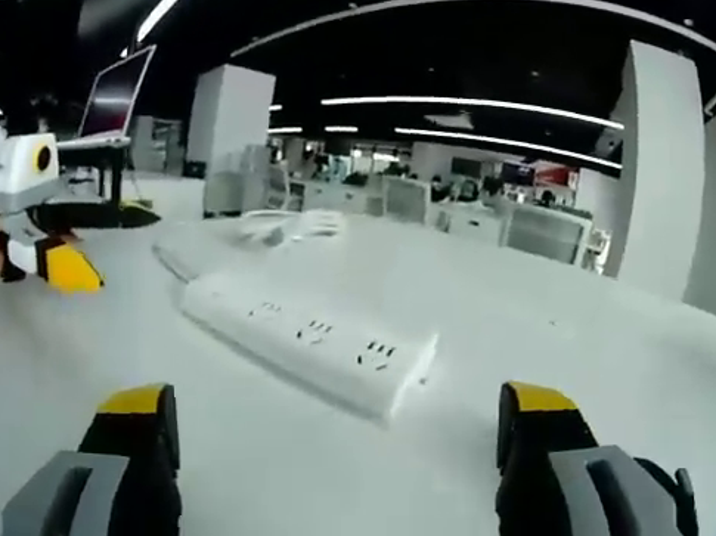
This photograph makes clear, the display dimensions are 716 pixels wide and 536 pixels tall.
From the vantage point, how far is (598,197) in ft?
12.567

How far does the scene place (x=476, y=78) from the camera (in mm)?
3520

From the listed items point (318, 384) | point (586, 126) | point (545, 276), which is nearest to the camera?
point (318, 384)

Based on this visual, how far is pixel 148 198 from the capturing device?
5.591ft

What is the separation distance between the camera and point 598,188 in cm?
381.0

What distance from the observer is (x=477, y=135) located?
4569mm

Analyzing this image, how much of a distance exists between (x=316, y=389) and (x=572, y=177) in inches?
215.21

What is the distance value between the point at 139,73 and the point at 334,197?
249.9 centimetres

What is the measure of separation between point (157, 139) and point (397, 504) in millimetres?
6102

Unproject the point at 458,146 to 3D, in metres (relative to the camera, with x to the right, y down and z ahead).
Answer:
(1.705, -1.999, 4.759)

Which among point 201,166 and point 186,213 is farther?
point 201,166

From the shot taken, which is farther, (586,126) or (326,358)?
(586,126)

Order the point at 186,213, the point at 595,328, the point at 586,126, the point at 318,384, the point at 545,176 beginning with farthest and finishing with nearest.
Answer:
1. the point at 545,176
2. the point at 586,126
3. the point at 186,213
4. the point at 595,328
5. the point at 318,384

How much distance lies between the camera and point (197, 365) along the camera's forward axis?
191 millimetres

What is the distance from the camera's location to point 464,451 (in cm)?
14.9

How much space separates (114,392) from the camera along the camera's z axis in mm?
138

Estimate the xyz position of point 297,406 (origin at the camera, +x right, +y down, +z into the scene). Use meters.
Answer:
(-0.036, 0.085, 0.175)

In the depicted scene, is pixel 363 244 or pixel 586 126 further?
pixel 586 126

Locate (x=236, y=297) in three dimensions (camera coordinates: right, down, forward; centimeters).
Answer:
(-10.2, 2.6, 25.0)

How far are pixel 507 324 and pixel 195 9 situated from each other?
421.3 centimetres

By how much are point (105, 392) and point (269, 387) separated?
0.363 feet

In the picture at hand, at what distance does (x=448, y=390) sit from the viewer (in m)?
0.204

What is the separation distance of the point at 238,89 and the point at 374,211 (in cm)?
304.1
